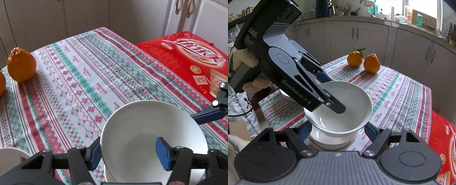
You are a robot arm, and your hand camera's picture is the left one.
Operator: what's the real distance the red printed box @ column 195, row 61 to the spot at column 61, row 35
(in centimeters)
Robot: approximately 92.7 centimeters
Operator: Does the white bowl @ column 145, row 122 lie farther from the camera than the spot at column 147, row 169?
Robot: yes
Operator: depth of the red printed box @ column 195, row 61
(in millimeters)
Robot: approximately 452 millimeters
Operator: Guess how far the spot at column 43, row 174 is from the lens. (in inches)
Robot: approximately 2.5 inches
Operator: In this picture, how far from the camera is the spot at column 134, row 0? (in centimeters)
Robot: approximately 88.5 centimeters
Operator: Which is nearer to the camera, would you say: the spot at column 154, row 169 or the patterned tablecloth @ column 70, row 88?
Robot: the spot at column 154, row 169
